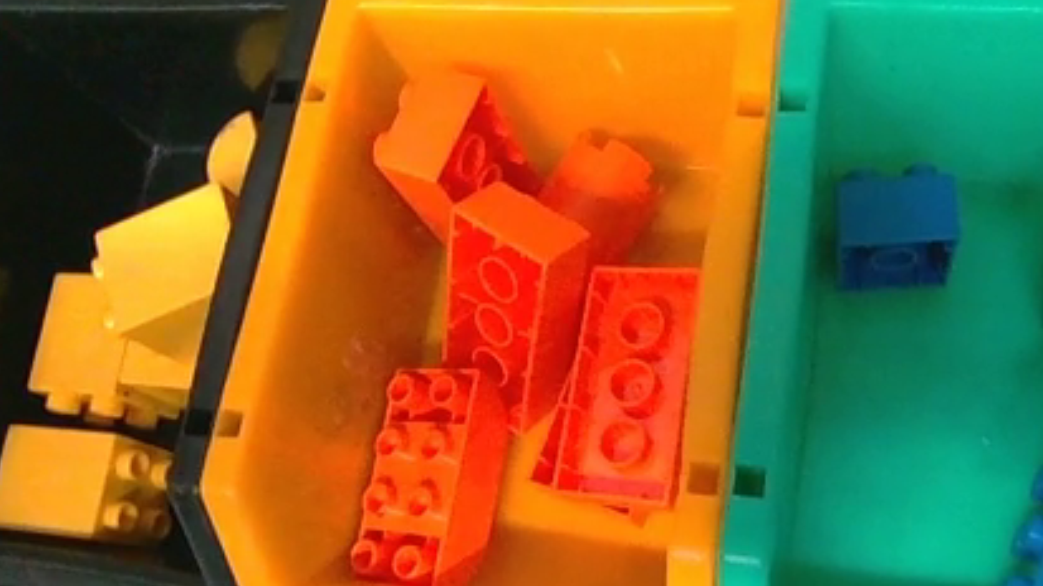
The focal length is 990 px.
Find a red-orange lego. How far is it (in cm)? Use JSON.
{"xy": [440, 443], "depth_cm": 26.9}
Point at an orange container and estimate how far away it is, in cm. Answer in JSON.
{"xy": [614, 64], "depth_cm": 25.8}
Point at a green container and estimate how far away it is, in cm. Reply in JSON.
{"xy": [900, 410], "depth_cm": 27.7}
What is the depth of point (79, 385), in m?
0.298
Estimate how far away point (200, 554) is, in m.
0.243
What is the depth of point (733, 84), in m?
0.230
